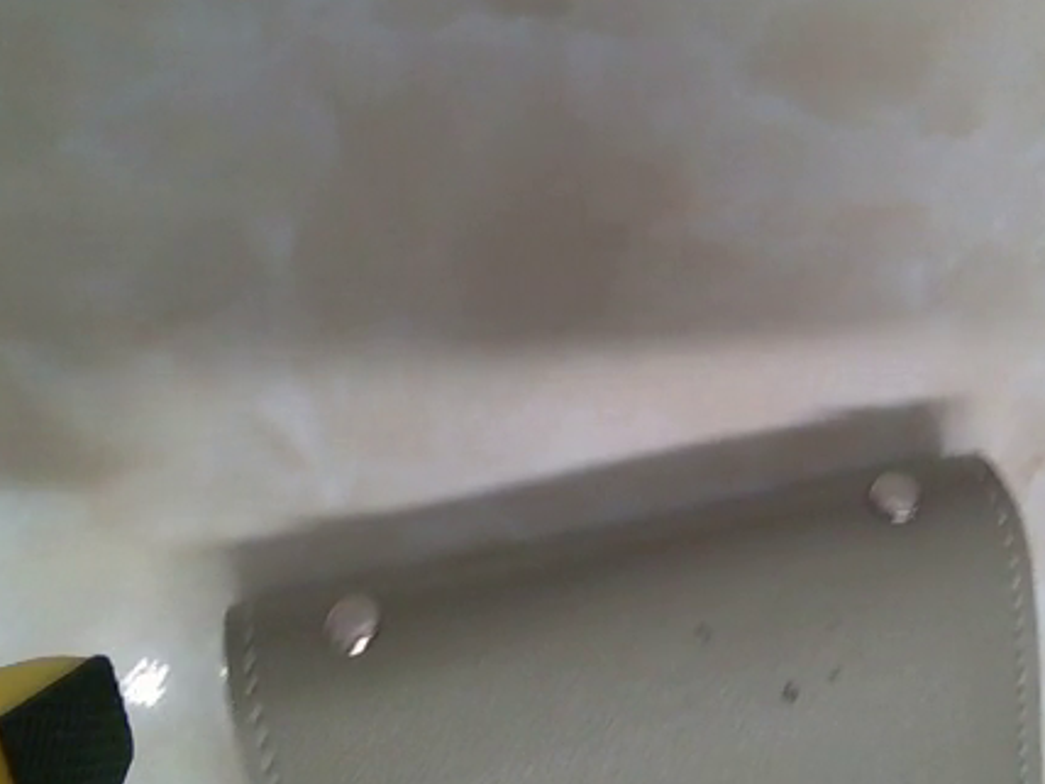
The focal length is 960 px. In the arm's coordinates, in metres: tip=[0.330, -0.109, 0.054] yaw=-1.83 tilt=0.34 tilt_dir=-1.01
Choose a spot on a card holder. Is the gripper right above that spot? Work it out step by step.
Card holder: at (653, 709)
Where the gripper would land: (543, 592)
Gap right in the image ≈ 0.013 m
Gap up in the image ≈ -0.016 m
Image right, in the arm's axes = (cos(yaw), sin(yaw)) = (cos(-1.83), sin(-1.83)) = (-0.256, -0.967)
Image up, in the arm's axes = (-sin(yaw), cos(yaw)) = (0.967, -0.256)
Move = gap right · image right + gap up · image up = 0.013 · (-0.256, -0.967) + (-0.016) · (0.967, -0.256) = (-0.019, -0.008) m
New position = tip + move = (0.330, -0.109) + (-0.019, -0.008) = (0.311, -0.117) m
Length of the move = √((-0.019)² + (-0.008)²) = 0.021 m
Lined up (within 0.02 m)? 0.021 ≥ 0.02, so no
